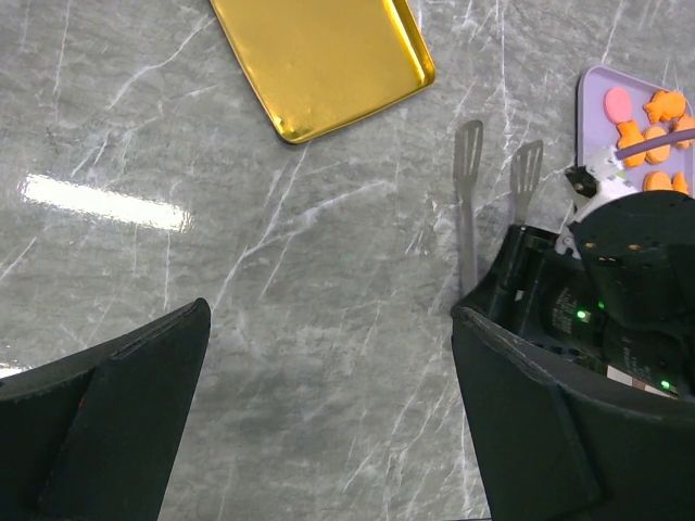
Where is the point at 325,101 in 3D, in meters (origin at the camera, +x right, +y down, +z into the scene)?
(-0.018, -0.142, 0.373)

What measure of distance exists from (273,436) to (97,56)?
32.0 centimetres

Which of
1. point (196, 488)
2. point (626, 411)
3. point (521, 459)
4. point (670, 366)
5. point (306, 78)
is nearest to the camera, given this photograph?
point (626, 411)

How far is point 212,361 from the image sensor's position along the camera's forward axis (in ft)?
1.085

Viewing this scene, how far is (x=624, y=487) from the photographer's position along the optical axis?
0.060 metres

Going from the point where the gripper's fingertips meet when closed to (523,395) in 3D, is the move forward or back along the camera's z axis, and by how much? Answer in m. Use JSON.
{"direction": "back", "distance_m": 0.060}

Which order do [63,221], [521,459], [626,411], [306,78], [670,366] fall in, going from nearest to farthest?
[626,411]
[521,459]
[670,366]
[63,221]
[306,78]

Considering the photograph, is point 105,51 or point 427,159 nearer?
point 105,51

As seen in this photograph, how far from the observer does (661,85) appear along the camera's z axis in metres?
0.574

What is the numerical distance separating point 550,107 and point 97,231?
1.573 feet

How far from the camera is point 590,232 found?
9.04 inches

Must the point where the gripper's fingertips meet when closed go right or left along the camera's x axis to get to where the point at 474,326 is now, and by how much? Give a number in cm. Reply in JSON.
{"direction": "right", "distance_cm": 4.4}

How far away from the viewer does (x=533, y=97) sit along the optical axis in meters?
0.477

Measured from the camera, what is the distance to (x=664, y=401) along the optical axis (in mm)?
72

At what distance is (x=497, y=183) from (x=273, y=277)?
0.858 feet

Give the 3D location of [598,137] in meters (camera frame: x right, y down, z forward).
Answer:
(0.308, -0.154, 0.513)

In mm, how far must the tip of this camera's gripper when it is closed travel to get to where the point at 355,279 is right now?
233

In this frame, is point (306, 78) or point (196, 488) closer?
point (196, 488)

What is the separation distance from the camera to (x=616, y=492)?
6.2 cm

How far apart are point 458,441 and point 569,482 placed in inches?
15.08

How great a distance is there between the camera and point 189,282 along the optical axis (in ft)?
1.070

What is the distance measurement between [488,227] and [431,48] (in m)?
0.190

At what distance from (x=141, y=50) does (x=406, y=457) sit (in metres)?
0.410

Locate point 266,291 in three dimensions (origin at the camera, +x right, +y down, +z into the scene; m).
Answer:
(-0.065, 0.023, 0.350)

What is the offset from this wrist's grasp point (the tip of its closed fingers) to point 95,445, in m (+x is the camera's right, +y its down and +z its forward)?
(-0.044, 0.018, -0.066)

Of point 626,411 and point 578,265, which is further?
point 578,265

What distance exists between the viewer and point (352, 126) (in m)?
0.386
